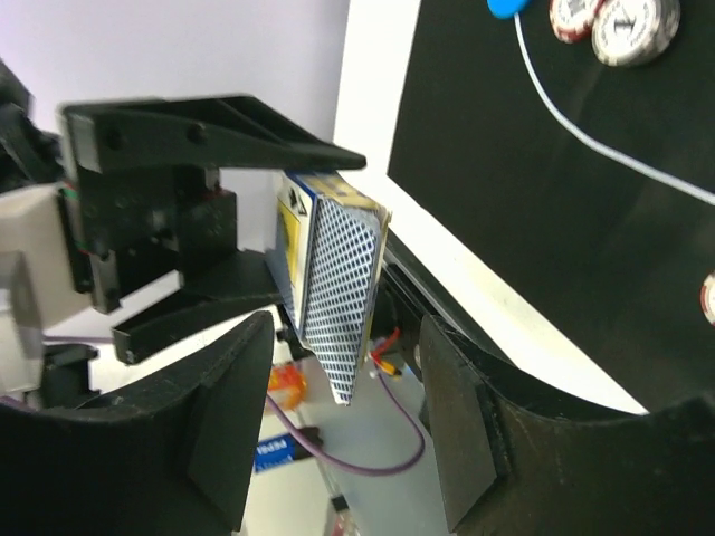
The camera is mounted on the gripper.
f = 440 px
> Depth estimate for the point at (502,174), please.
Roughly 0.363 meters from the viewpoint.
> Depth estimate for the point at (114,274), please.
Roughly 0.199 meters from the viewpoint.
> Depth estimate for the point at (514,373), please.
Roughly 0.093 meters from the viewpoint.
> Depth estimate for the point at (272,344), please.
Roughly 0.148 meters from the viewpoint.
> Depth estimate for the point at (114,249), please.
Roughly 0.193 meters from the viewpoint.
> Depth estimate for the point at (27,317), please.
Roughly 0.161 meters from the viewpoint.
